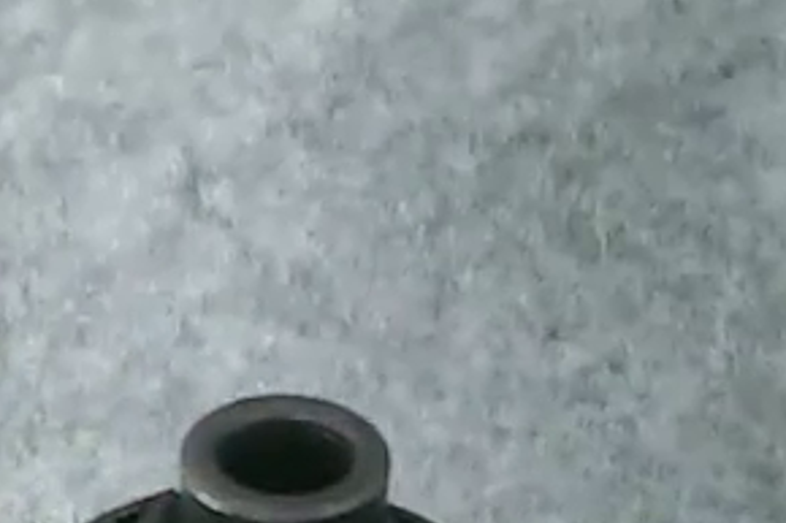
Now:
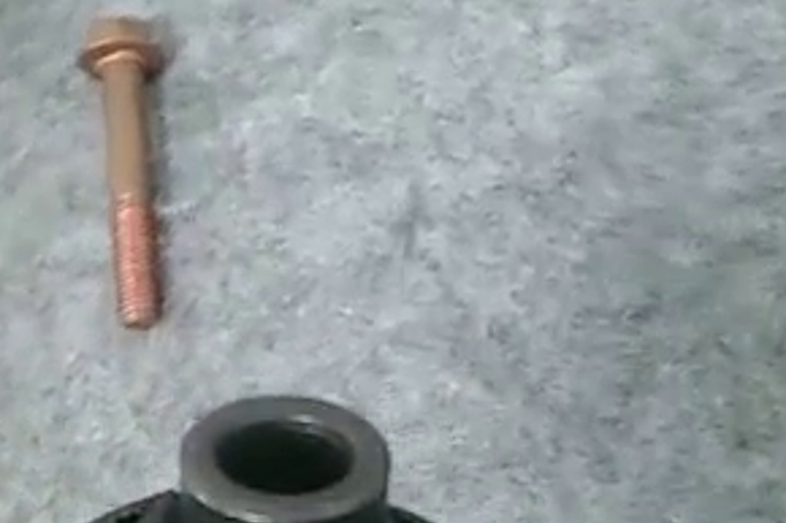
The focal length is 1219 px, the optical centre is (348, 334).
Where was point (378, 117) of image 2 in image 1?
[136, 83]
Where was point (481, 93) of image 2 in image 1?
[234, 34]
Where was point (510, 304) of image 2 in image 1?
[307, 245]
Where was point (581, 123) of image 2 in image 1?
[338, 44]
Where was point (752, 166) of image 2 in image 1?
[512, 56]
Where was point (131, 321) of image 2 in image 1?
out of view
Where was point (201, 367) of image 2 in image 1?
[20, 379]
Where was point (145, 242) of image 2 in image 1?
out of view
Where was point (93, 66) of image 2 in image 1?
out of view
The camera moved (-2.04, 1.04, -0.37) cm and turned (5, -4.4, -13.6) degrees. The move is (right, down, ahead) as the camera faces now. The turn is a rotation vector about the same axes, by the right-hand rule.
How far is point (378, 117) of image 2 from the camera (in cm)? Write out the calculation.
Match in image 1: (136, 83)
Lens distortion: small
Corrected for the turn = (136, 83) rotated by (-5, 4.4, 13.6) degrees = (284, 162)
Disparity in x = 284 - 378 = -94 px
Pixels from centre = 284 - 348 = -64 px
Depth = (focal length · move right - pixels from centre · move ahead) / disparity = (1219 · (-2.04) - (-64) · (-0.37)) / (-94) = (-2486.76 - 23.68) / (-94) = -2510.44 / (-94) = 26.7 cm
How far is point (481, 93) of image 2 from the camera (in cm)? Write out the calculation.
Match in image 1: (234, 34)
Lens distortion: small
Corrected for the turn = (234, 34) rotated by (-5, 4.4, 13.6) degrees = (388, 137)
Disparity in x = 388 - 481 = -93 px
Pixels from centre = 388 - 348 = 40 px
Depth = (focal length · move right - pixels from centre · move ahead) / disparity = (1219 · (-2.04) - 40 · (-0.37)) / (-93) = (-2486.76 - (-14.8)) / (-93) = -2471.96 / (-93) = 26.6 cm
